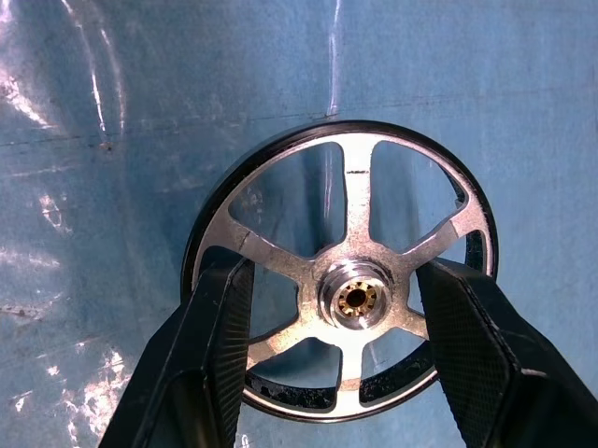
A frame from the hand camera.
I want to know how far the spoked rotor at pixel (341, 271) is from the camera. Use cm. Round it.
9 centimeters

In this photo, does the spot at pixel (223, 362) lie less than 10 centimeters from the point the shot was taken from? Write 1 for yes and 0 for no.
1

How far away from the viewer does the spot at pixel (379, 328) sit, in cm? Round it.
10 centimeters

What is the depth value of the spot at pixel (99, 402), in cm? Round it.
10 centimeters

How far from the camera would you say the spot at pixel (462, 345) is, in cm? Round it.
7 centimeters

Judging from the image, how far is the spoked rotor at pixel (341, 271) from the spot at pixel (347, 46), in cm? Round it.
8 centimeters

